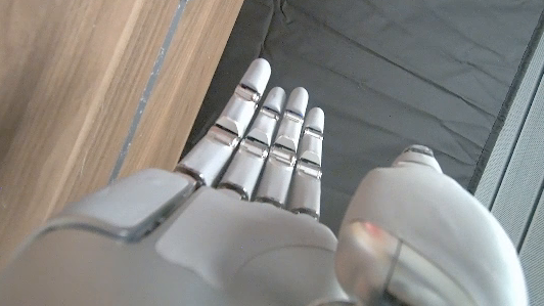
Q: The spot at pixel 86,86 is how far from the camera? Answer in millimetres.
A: 228 mm
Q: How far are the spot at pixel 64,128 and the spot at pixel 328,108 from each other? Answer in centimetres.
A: 53.2 cm
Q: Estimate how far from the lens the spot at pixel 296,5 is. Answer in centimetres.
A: 58.4 cm
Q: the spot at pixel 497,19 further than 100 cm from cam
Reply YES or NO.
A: NO
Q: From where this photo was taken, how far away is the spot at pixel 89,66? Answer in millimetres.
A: 221 mm
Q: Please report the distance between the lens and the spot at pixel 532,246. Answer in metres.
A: 0.981 m
